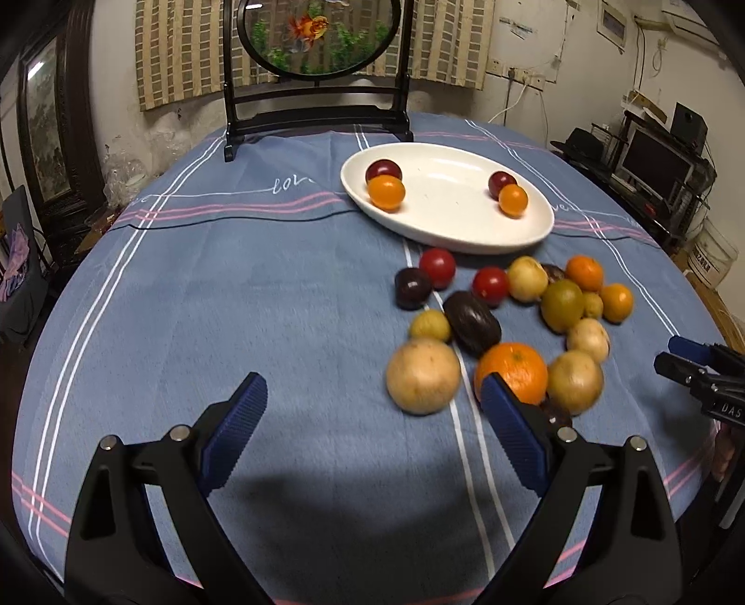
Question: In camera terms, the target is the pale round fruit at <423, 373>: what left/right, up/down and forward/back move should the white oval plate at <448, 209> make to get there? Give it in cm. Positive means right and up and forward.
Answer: (-6.1, -13.9, -16.6)

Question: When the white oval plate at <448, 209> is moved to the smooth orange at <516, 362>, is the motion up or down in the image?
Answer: down

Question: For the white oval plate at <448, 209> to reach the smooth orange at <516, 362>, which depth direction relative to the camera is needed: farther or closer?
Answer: closer

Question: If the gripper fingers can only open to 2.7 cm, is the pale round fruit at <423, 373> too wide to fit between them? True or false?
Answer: true

